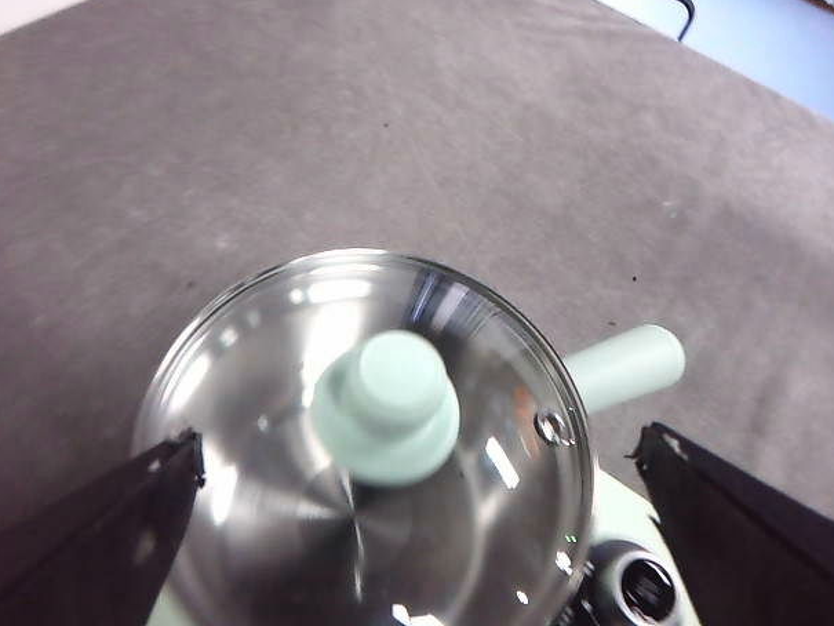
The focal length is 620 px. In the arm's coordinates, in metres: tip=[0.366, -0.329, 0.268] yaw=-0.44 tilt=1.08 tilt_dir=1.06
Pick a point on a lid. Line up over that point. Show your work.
Lid: pixel (299, 537)
Going straight down, the gripper lands at: (387, 596)
Gap right in the picture ~ -0.030 m
Gap up in the picture ~ 0.017 m
Picture right, in the arm's axes = (cos(yaw), sin(yaw)) = (cos(-0.44), sin(-0.44)) = (0.905, -0.426)
Picture up, in the arm's axes = (-sin(yaw), cos(yaw)) = (0.426, 0.905)
Move = gap right * picture right + gap up * picture up = -0.030 * (0.905, -0.426) + 0.017 * (0.426, 0.905) = (-0.020, 0.028) m
Goal = tip + move = (0.366, -0.329) + (-0.020, 0.028) = (0.346, -0.301) m
Distance to move = sqrt((-0.020)**2 + 0.028**2) = 0.034 m
Lined up before the move (within 0.02 m)? 0.034 >= 0.02, so no
